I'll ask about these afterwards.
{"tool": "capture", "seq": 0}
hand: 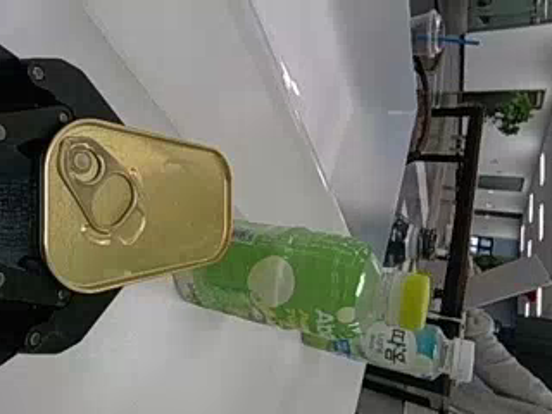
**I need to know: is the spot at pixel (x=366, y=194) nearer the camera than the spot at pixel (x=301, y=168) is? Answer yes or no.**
no

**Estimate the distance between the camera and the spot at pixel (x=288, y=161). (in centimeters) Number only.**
21.6

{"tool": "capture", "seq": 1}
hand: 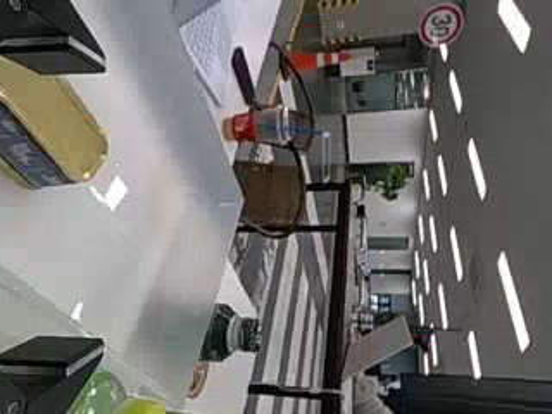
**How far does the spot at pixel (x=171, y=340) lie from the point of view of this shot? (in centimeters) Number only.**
38.6

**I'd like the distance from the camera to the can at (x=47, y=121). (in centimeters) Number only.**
24.7

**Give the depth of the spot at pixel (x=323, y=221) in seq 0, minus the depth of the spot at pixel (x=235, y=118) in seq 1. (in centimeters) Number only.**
-67.6

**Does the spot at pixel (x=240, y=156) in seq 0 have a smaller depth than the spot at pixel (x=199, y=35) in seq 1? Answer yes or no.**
yes

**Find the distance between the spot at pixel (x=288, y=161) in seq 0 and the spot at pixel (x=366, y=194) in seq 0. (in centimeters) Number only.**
23.0

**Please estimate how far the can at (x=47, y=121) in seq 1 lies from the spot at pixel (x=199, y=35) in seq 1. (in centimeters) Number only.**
64.2

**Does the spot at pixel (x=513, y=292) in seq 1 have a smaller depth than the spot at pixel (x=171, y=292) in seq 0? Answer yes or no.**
no

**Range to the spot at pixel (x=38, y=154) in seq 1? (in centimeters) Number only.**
25.1

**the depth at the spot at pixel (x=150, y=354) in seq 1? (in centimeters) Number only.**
38.1

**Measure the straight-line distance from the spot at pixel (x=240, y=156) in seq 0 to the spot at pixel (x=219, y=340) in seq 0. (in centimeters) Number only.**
15.3

